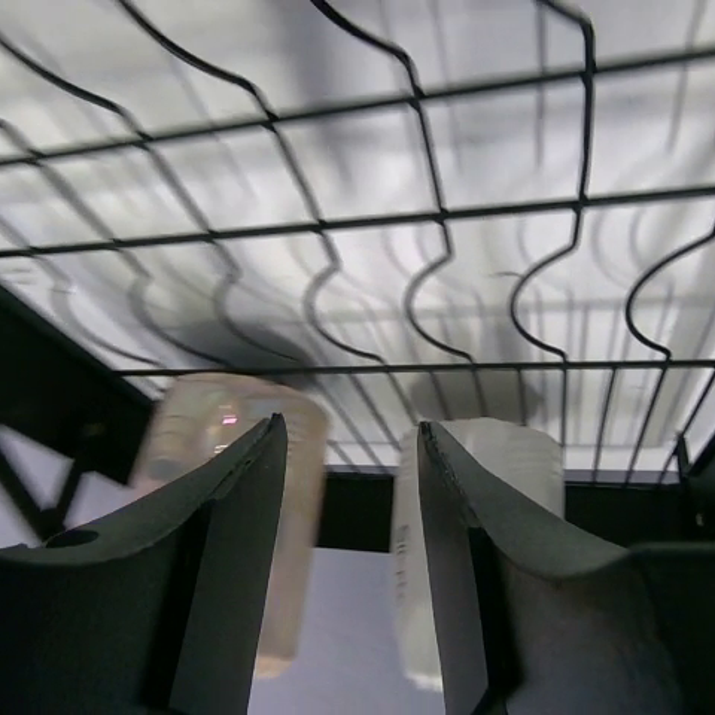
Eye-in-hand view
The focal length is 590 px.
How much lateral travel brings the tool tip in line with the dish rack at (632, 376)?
12.5 cm to the right.

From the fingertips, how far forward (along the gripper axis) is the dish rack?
8.7 cm.

